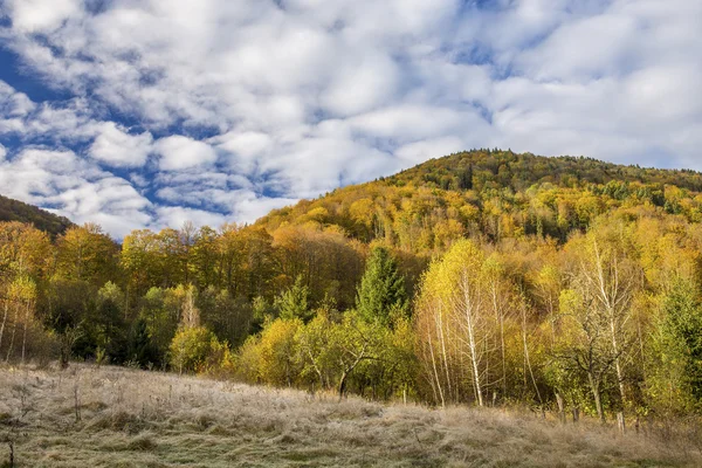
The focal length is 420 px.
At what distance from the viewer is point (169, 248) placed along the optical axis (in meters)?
68.1

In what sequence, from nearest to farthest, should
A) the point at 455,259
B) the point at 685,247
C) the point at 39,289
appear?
1. the point at 455,259
2. the point at 39,289
3. the point at 685,247

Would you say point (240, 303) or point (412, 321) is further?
point (240, 303)

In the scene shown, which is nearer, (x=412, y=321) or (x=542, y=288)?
(x=412, y=321)

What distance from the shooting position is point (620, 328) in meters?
21.2

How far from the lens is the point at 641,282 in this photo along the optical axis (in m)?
50.3

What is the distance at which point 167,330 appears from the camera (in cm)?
4719

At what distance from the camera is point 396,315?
36.4 meters

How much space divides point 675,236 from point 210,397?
79.7m

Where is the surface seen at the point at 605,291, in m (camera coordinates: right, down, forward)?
(13.20, 3.00, 21.53)

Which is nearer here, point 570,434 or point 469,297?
point 570,434

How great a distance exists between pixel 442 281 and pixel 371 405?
45.8 ft

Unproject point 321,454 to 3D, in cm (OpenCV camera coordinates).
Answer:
(-79, 583, 1097)

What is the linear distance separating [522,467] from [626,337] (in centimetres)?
1774

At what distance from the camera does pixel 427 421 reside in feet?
51.5

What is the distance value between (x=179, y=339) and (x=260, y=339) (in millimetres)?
7528

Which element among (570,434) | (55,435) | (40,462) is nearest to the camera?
(40,462)

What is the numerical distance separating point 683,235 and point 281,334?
2963 inches

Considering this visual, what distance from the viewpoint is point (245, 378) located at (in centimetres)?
3522

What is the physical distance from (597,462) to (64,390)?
1927 centimetres

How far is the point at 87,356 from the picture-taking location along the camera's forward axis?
41.4 meters

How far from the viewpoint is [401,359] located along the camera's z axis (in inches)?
1169

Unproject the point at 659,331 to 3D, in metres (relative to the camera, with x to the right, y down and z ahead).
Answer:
(18.86, 5.98, 25.39)
